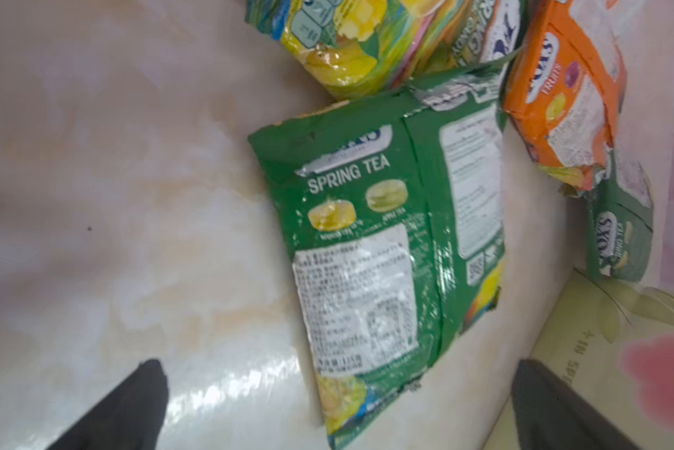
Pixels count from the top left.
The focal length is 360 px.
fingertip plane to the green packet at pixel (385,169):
6.9 cm
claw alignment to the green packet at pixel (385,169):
right: 1.8 cm / up: 2.3 cm
